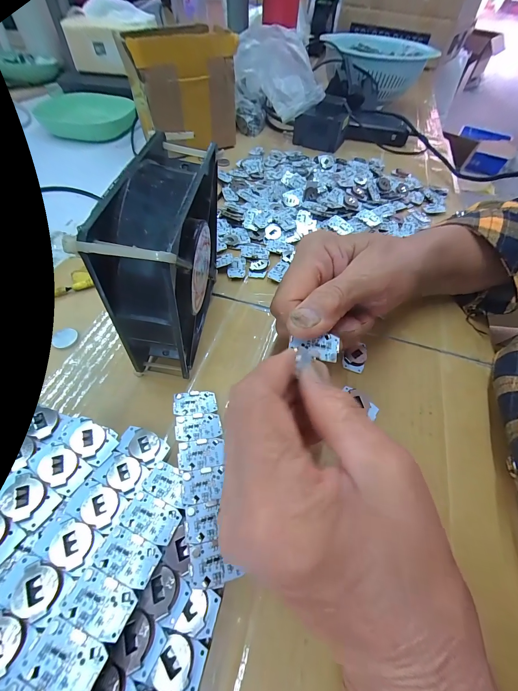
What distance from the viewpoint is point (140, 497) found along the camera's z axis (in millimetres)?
153

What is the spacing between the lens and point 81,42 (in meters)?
0.465

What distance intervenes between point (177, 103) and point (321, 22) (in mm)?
820

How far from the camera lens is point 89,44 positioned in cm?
46.9

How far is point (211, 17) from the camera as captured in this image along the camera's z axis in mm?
791

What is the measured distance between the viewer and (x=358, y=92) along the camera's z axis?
502 mm

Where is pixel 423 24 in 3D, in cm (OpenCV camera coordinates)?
(49.7, -97.0, 83.1)

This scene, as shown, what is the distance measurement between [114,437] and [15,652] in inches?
3.54

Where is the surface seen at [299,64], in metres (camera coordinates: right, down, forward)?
(0.061, -0.425, 0.417)

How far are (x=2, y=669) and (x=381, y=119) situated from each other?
0.717 m

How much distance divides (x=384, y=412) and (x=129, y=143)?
535 mm

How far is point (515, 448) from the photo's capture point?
0.534 ft

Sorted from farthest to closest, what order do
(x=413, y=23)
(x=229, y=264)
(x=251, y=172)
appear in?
(x=413, y=23)
(x=251, y=172)
(x=229, y=264)

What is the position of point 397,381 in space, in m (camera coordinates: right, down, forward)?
(0.110, 0.029, 0.220)

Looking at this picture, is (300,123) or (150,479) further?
(300,123)

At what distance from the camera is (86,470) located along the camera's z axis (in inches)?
6.14

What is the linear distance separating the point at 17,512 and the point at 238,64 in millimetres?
591

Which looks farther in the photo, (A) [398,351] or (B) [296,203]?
(B) [296,203]

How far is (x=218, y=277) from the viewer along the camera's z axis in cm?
27.7

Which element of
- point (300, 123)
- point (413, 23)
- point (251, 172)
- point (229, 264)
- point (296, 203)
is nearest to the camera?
point (229, 264)

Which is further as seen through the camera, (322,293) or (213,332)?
(213,332)

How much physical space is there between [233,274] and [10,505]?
0.225 metres

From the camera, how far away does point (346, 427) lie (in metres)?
0.114
